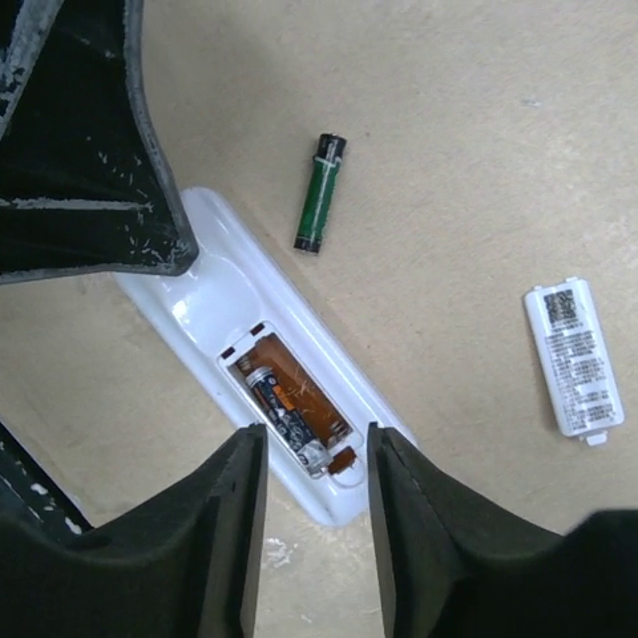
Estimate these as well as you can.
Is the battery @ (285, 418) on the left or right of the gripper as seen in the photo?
Relative to the gripper, the battery @ (285, 418) is on the left.
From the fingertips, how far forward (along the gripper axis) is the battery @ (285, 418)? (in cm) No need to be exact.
In the gripper's forward direction, the gap from the tips to the battery @ (285, 418) measures 3 cm.
